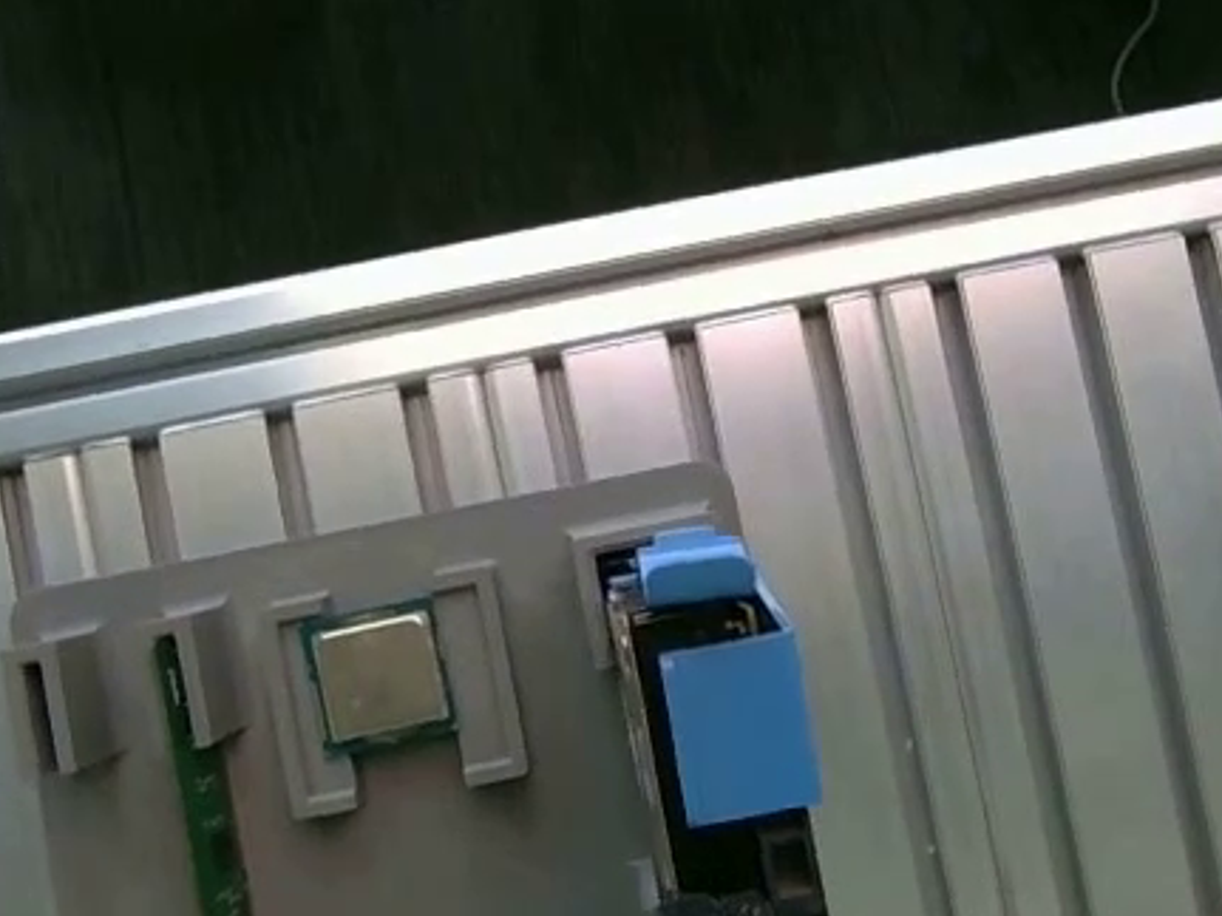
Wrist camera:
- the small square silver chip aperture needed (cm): 3.3
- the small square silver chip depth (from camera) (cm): 30.0
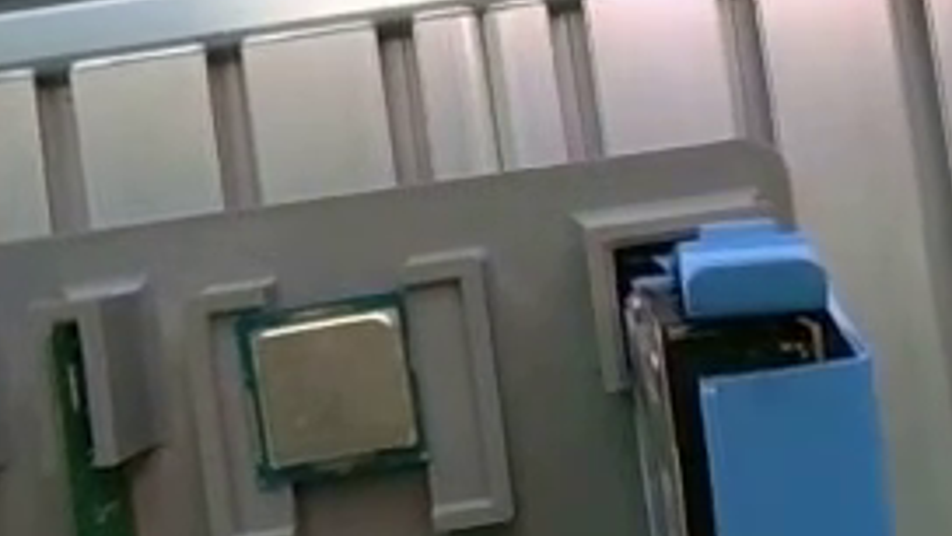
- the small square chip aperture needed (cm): 3.3
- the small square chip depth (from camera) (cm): 29.4
